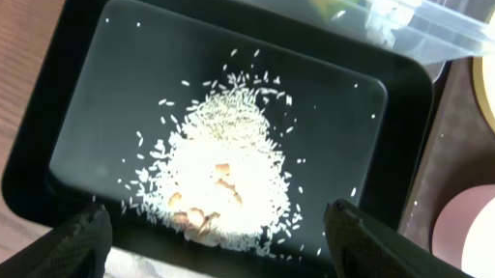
The separation between the fingertips and the shallow black tray at pixel (x=45, y=200) measures 19.0 cm.
